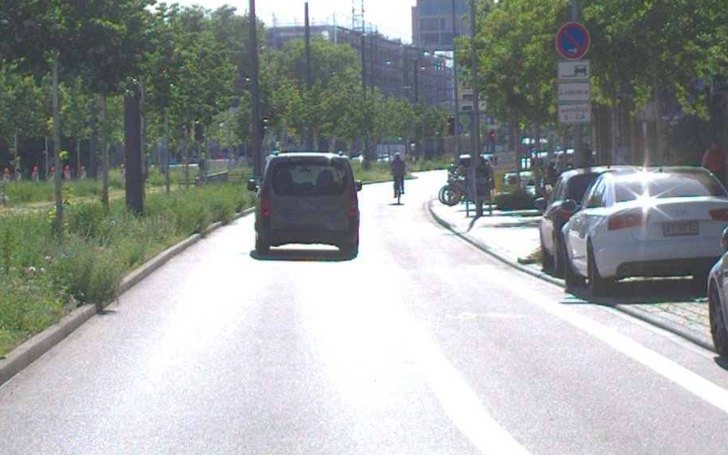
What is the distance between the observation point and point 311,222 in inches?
1857

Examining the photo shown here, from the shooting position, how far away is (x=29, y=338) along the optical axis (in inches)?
871

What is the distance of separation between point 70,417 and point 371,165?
30991 mm

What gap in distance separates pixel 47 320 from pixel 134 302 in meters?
4.87

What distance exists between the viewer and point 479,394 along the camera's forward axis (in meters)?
18.4

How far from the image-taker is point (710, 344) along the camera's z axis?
23.2 m

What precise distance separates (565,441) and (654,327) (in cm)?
950

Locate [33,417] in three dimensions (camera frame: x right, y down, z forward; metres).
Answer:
(-1.97, 1.13, 16.34)

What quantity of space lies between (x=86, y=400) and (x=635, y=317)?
9.99m

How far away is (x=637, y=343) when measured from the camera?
2330 centimetres

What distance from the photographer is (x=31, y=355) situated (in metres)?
20.0

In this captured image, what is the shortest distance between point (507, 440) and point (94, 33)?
24.6m

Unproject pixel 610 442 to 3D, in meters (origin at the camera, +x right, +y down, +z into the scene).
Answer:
(1.38, 1.20, 15.43)

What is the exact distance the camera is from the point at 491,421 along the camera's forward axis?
16.6 metres

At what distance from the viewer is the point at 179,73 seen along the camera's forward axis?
59.3 meters

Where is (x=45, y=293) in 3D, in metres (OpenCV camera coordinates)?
(-2.85, 0.58, 24.50)

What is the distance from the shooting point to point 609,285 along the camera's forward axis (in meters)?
33.3
